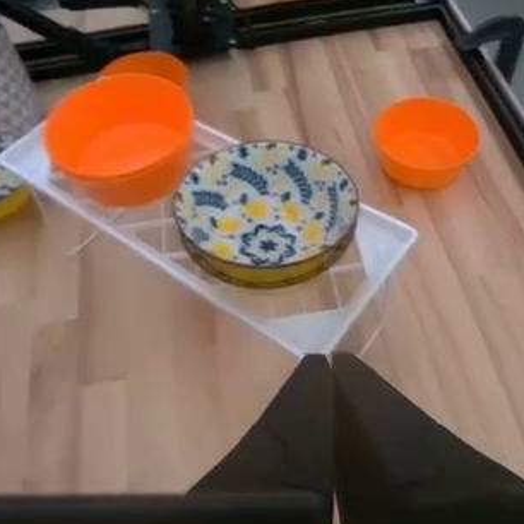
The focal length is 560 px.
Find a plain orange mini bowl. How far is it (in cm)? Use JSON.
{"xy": [427, 132], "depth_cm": 67.8}
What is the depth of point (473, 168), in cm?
65.8
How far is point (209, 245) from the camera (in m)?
0.387
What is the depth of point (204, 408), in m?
0.514
